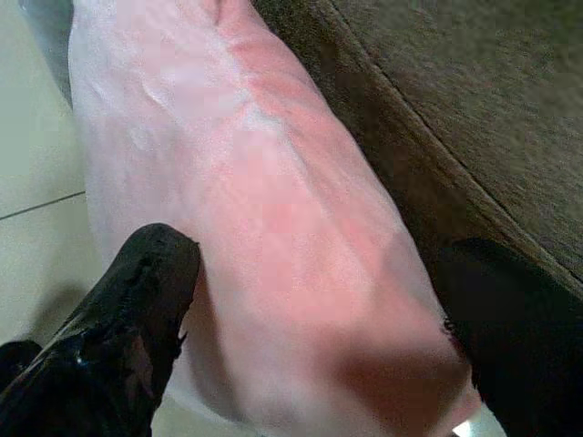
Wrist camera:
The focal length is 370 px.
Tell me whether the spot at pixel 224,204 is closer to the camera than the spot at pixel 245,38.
Yep
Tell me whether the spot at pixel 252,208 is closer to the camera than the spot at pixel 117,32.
Yep
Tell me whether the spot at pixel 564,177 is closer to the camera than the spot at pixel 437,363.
Nope
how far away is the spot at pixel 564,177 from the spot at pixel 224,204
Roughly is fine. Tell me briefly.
~11 centimeters
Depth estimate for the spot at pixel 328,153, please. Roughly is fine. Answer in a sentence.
I'd estimate 11 centimeters.
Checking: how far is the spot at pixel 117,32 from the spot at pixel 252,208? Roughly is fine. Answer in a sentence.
The distance is about 11 centimeters.
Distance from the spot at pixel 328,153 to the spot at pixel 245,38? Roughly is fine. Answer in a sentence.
I get 6 centimeters.
